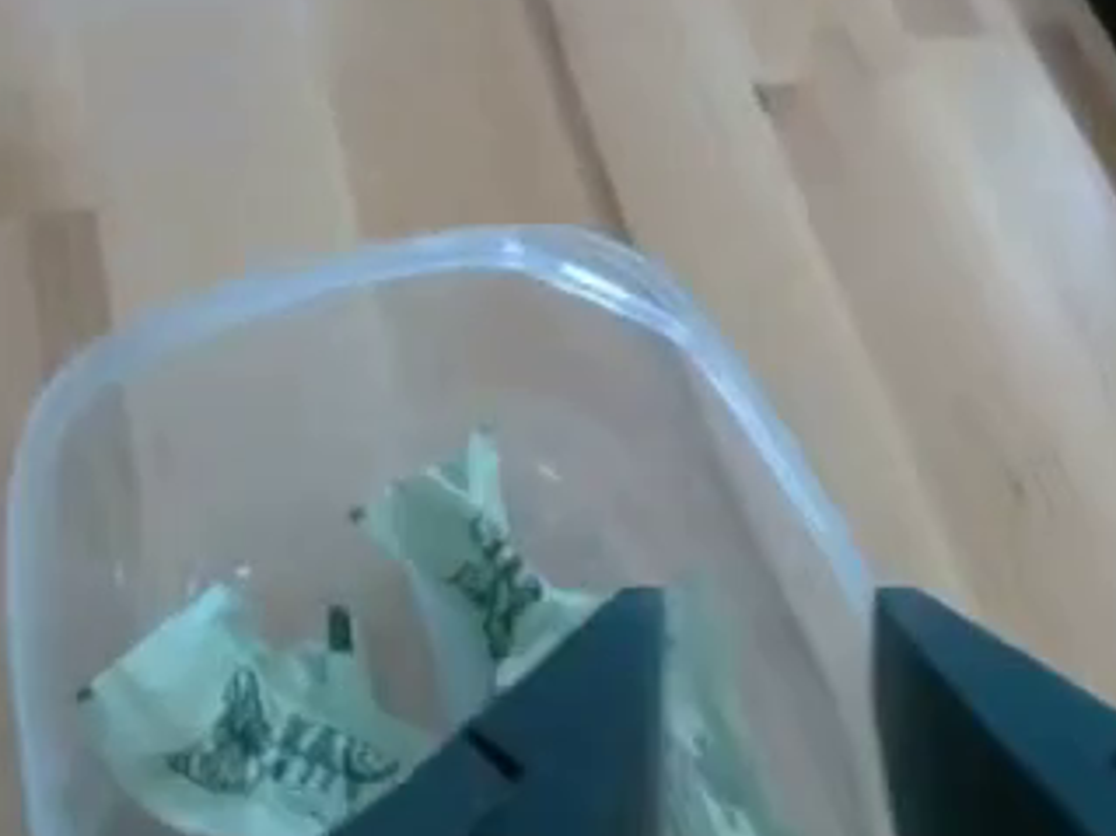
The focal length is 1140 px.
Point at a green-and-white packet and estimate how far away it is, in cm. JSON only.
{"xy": [253, 743], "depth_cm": 14.3}
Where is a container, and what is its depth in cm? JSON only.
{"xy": [299, 386], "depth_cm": 19.4}
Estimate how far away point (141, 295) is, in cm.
19.6
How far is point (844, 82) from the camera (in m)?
0.25
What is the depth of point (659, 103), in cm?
24.0
